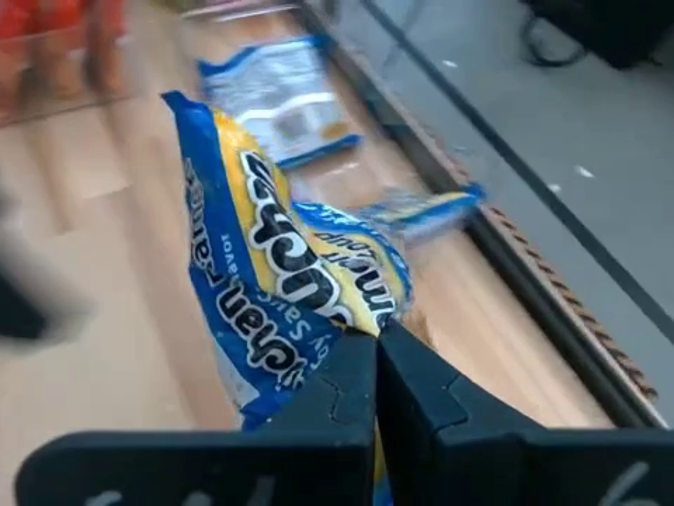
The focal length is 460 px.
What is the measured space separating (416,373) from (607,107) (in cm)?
226.8

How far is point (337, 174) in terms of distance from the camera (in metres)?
0.443

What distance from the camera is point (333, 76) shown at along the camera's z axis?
1.694ft

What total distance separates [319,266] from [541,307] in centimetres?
33.6

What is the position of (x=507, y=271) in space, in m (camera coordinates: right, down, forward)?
(0.151, 0.017, 0.402)

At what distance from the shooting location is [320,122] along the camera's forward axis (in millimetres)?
417

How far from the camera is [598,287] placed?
145.4cm

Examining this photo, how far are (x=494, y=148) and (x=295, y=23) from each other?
4.335 feet

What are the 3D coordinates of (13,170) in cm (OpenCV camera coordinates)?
(-28.1, -7.1, 39.1)

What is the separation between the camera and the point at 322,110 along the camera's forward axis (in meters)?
0.413

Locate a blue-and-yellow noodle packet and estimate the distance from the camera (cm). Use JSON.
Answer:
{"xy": [288, 316], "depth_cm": 10.2}

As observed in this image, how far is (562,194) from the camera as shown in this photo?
1635mm

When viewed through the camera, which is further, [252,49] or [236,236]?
[252,49]

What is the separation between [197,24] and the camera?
1.748 ft

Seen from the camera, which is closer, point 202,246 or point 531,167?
point 202,246

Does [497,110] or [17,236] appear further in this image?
[497,110]

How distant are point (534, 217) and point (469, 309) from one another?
131.6 centimetres

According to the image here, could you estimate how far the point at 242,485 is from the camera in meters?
0.035
